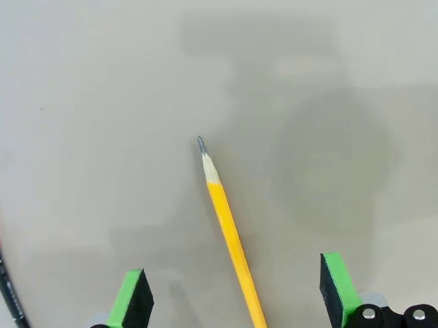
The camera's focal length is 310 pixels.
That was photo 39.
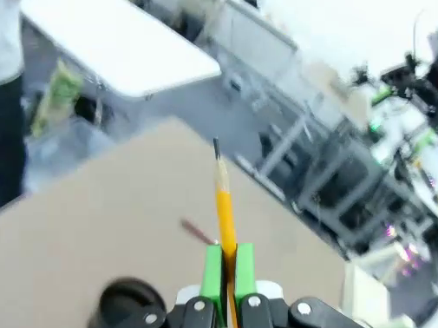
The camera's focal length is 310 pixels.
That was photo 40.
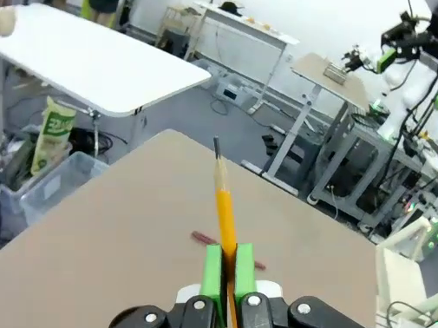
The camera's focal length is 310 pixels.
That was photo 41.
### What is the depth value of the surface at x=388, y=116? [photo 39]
Approximately 15.5 cm.

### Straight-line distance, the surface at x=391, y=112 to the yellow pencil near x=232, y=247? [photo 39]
They're about 11.7 cm apart.

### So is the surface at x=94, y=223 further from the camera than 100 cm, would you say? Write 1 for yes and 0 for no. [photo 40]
0

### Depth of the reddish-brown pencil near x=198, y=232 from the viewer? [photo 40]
I'd estimate 58.8 cm.

